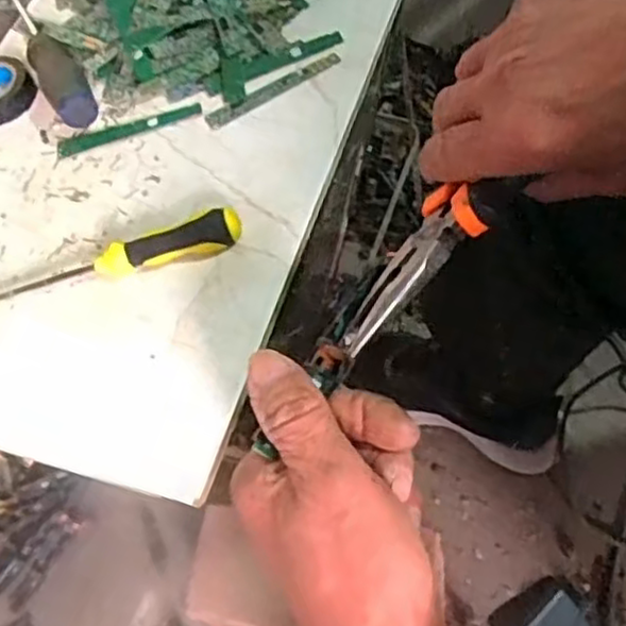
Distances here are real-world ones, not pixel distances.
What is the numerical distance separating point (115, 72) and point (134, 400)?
0.793ft

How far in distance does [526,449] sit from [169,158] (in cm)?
47.0

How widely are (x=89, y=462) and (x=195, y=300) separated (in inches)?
3.95

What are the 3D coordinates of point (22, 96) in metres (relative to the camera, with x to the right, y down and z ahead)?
(-0.200, -0.151, 0.516)

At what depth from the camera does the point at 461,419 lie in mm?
745

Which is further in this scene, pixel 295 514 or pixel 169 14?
pixel 169 14

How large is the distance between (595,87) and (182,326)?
0.830 ft

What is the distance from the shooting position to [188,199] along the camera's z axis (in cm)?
45.9

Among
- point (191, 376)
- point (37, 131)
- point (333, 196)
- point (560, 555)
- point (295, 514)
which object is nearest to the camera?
point (295, 514)

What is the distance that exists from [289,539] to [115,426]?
0.174 metres

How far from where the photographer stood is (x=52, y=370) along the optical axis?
41.7 centimetres

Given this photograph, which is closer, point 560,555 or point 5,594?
point 560,555

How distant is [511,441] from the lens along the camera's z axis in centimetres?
74.6

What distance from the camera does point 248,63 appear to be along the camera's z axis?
0.495 meters

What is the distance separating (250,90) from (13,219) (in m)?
0.171

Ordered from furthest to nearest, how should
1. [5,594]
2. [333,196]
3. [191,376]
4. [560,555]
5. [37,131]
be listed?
[5,594]
[560,555]
[37,131]
[333,196]
[191,376]

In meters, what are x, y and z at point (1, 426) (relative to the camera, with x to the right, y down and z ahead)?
(-0.162, 0.058, 0.404)

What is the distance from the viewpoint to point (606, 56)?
246 mm

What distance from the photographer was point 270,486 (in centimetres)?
26.1

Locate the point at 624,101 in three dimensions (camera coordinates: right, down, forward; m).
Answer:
(0.105, -0.072, 0.243)

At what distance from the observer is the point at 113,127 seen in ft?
1.625

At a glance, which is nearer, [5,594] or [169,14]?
[169,14]

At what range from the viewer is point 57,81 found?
1.594ft
